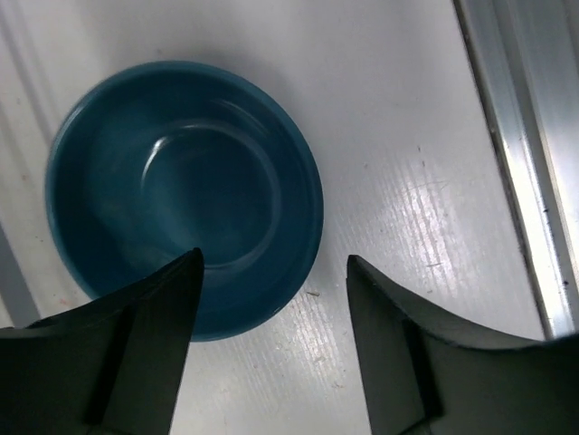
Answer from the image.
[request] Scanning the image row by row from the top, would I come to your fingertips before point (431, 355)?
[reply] Yes.
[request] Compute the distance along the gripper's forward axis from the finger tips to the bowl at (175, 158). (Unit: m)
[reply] 0.054 m.
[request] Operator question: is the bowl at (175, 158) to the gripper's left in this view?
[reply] Yes.
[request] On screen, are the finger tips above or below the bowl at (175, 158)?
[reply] Below.
